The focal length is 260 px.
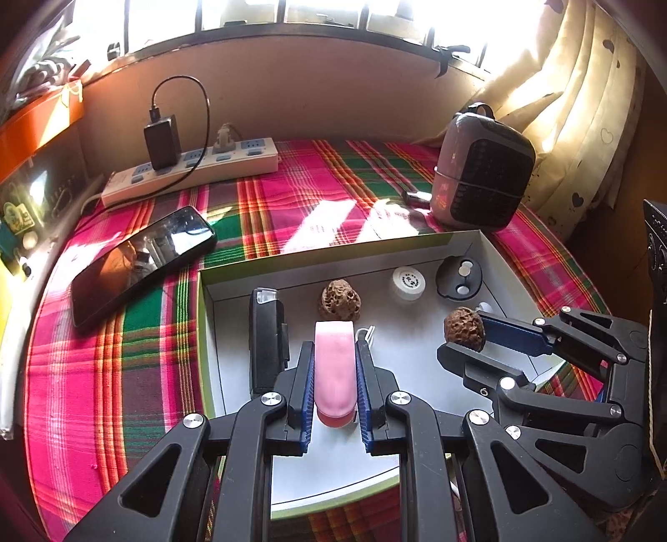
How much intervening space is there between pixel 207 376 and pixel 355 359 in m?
0.078

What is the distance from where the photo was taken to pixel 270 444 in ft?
0.210

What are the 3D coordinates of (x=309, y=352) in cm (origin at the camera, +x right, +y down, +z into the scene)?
(-1.0, 2.9, 10.7)

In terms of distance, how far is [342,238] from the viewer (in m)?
0.234

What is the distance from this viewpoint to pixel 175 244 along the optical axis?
0.633 ft

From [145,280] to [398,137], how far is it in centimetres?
49.4

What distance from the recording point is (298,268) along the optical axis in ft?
0.575

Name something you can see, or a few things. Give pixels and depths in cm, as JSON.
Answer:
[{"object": "phone", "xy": [142, 261], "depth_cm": 17.7}, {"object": "shallow white box", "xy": [334, 252], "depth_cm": 17.5}, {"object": "power strip", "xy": [224, 166], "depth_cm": 27.1}]

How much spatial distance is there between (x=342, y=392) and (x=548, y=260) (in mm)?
355

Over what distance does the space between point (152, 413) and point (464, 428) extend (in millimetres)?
169

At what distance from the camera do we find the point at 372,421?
7.1cm

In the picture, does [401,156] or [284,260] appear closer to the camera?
[284,260]

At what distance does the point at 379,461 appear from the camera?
0.120 meters

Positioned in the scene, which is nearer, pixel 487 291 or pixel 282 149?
pixel 487 291

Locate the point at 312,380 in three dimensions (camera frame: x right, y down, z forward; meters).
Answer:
(-0.008, 0.037, 0.094)

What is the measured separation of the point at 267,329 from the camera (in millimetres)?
138

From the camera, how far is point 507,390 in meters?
0.087

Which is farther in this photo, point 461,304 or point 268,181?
point 268,181
